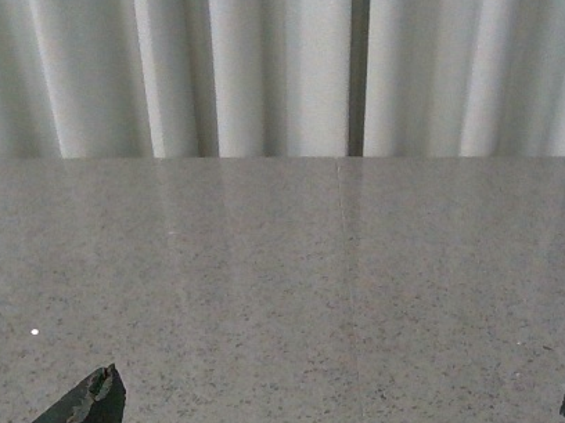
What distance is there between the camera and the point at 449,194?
0.568 meters

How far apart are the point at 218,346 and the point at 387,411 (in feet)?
0.381

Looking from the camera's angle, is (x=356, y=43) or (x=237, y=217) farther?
(x=356, y=43)

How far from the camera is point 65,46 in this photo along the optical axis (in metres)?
0.643

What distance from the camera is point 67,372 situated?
33.2cm

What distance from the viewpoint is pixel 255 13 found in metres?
0.642

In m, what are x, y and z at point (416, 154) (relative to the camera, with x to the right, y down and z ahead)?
(0.170, -0.072, 0.710)

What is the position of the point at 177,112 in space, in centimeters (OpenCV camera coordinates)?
(-12.7, -11.9, 68.0)

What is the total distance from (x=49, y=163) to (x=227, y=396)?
44.2 centimetres

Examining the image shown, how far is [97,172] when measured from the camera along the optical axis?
0.627 m

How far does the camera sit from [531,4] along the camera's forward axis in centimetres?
62.4

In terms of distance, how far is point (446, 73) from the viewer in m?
0.663

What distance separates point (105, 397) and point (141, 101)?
26.07 inches

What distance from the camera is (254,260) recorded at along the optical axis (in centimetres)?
45.2

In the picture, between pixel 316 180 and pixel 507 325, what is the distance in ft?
0.917

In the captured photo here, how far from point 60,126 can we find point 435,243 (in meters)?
0.463

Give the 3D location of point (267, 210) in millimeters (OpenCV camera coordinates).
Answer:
(-14, 0, 534)

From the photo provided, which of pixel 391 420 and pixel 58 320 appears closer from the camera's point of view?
pixel 391 420

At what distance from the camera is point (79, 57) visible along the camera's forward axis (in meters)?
0.655

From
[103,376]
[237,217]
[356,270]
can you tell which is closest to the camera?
[103,376]

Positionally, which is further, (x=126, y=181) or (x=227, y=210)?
(x=126, y=181)

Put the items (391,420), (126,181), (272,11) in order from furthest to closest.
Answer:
(272,11)
(126,181)
(391,420)

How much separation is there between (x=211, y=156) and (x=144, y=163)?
10.3cm
